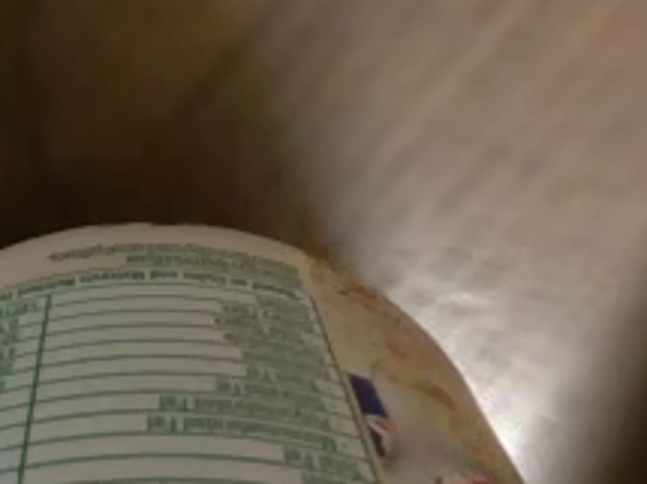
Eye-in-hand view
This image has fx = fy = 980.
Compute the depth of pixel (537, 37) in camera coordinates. 112 mm
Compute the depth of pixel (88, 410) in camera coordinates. 64 mm
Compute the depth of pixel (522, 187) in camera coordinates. 118 mm
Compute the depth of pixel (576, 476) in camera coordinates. 133 mm
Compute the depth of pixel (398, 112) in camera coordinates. 111 mm
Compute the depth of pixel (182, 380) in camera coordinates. 67 mm
